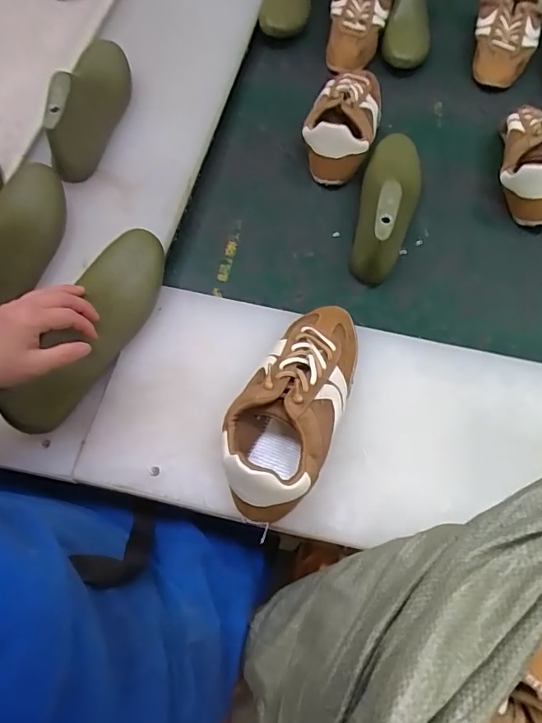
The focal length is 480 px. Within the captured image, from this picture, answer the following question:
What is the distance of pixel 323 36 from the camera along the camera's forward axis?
0.836 metres

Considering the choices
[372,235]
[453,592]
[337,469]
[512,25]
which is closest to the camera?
[453,592]

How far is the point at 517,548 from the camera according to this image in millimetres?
294

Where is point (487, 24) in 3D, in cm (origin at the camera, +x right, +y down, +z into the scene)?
(37.8, -58.9, 85.9)

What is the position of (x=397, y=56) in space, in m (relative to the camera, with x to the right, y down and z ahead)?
(0.212, -0.511, 0.821)

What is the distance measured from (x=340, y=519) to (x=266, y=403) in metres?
0.134

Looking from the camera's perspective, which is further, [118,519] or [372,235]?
[372,235]

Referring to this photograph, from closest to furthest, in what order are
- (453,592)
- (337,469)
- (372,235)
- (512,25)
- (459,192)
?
(453,592) → (337,469) → (372,235) → (459,192) → (512,25)

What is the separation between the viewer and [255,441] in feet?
1.607

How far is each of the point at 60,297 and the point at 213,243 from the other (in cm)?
26.8

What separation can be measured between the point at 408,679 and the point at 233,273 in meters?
0.496

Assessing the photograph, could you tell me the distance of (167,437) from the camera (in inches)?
19.62

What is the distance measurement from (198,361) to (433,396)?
10.69 inches

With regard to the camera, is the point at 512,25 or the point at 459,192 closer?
the point at 459,192

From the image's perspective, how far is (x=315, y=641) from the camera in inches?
16.85

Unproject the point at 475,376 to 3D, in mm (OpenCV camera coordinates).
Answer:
(235, 18, 558)

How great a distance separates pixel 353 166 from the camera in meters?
0.702

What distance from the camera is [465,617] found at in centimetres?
27.4

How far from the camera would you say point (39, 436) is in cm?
49.0

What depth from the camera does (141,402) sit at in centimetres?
51.0

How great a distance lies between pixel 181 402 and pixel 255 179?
1.244 ft

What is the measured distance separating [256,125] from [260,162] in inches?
3.23

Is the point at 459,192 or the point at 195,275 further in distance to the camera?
the point at 459,192
